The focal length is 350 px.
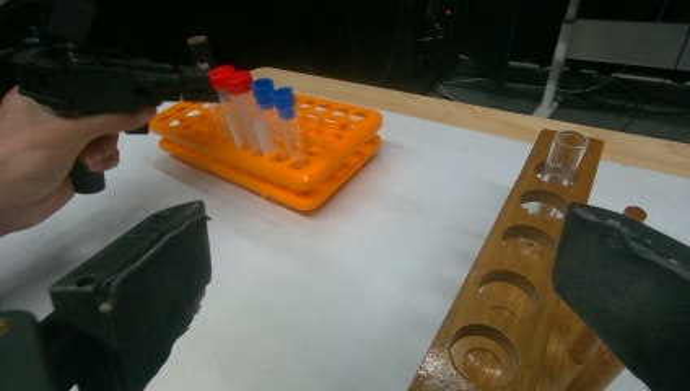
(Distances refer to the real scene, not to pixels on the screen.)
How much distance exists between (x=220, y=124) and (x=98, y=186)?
4.70 inches

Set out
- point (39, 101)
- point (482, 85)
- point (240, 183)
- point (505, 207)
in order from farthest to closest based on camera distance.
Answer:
point (482, 85), point (240, 183), point (39, 101), point (505, 207)

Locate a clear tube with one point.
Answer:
(565, 160)

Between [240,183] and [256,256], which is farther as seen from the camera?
[240,183]

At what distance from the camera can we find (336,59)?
64.00 inches

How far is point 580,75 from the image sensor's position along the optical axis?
68.73 inches

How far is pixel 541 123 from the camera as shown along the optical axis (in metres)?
0.42

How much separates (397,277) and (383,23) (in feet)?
4.68

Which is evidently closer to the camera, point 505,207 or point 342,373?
point 505,207

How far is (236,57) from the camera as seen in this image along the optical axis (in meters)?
1.46

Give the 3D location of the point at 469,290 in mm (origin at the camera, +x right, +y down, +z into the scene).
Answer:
(51, 38, 143)

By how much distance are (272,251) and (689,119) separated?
1847 mm

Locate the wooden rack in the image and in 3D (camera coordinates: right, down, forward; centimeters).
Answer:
(521, 276), at (7.3, 3.3, 14.5)

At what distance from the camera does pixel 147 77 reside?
0.25m

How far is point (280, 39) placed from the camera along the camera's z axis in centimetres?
155.8

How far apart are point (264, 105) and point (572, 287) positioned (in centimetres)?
23.4

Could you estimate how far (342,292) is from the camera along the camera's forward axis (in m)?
0.25

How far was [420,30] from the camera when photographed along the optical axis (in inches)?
66.22

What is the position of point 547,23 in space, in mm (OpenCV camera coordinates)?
(1016, -860, 1745)
